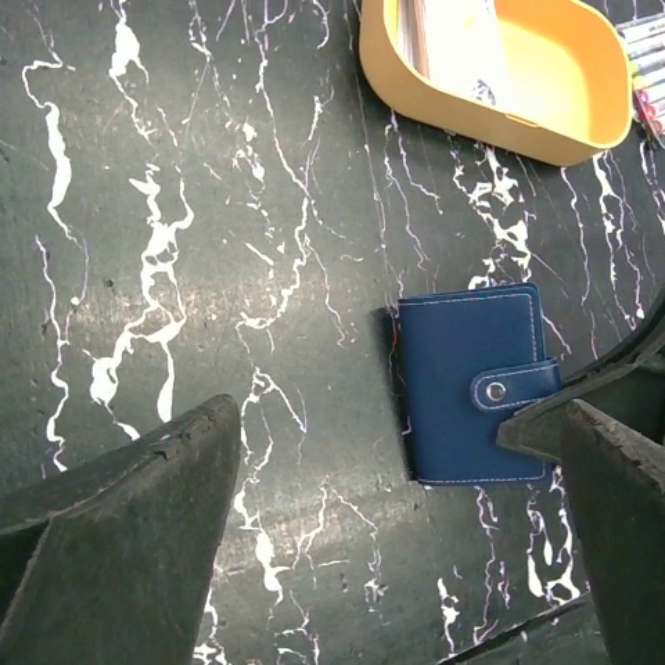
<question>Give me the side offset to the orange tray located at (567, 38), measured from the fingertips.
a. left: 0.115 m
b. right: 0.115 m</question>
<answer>b.</answer>
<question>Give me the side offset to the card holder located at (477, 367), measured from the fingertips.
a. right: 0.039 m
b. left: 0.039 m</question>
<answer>a.</answer>
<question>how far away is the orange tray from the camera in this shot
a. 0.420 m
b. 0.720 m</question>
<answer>a.</answer>
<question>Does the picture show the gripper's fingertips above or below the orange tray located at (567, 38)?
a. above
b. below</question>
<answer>b.</answer>
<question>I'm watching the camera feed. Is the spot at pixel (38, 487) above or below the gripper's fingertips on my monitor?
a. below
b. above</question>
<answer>a.</answer>
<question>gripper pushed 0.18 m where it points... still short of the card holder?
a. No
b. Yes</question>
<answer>a.</answer>
